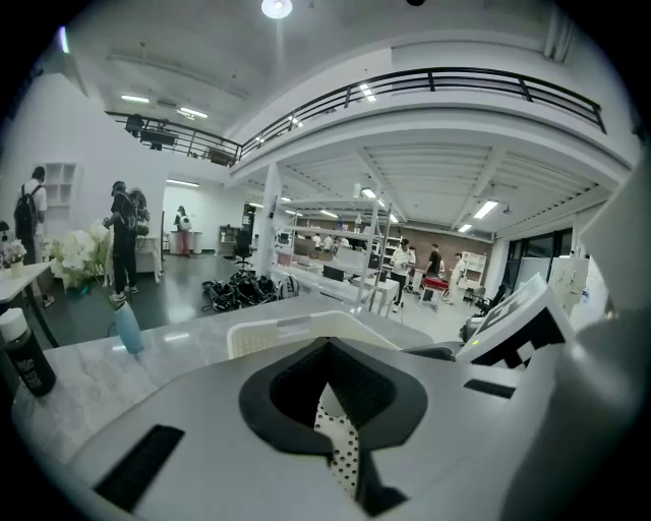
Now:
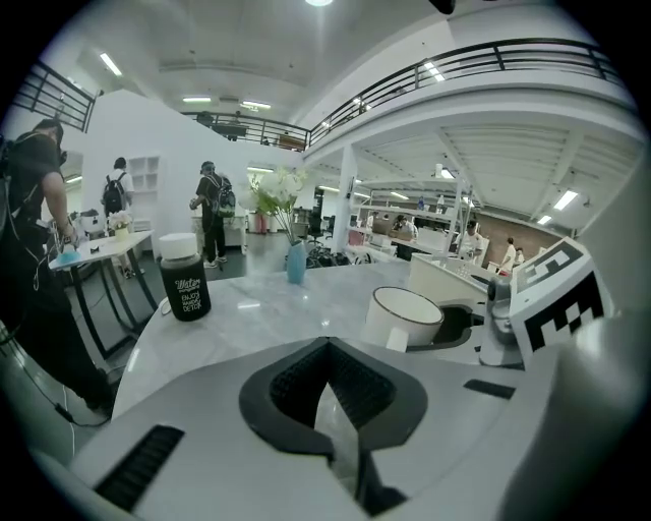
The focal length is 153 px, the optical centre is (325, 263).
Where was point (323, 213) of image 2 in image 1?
[252, 231]
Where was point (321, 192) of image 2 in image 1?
[253, 209]
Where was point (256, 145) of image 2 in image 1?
[183, 156]
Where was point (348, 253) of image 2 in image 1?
[273, 276]
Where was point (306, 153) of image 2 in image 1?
[234, 168]
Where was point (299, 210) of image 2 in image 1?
[226, 228]
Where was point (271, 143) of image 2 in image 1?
[199, 156]
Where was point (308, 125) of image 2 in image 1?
[241, 140]
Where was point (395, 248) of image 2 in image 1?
[322, 267]
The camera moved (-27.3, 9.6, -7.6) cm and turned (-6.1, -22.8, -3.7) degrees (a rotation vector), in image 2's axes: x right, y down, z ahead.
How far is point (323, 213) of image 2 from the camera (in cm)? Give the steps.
Match in image 1: (252, 231)
Lens distortion: small
Without the rotation = (252, 231) rotated by (6.1, 22.8, 3.7) degrees = (319, 215)
Shift in x = 319 − 323 = -4 px, too small to triangulate
Depth ≈ 537.0 cm
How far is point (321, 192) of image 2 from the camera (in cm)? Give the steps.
Match in image 1: (253, 209)
Lens distortion: small
Without the rotation = (253, 209) rotated by (6.1, 22.8, 3.7) degrees = (321, 193)
Shift in y = 193 − 192 = 1 px, too small to triangulate
Depth ≈ 517.8 cm
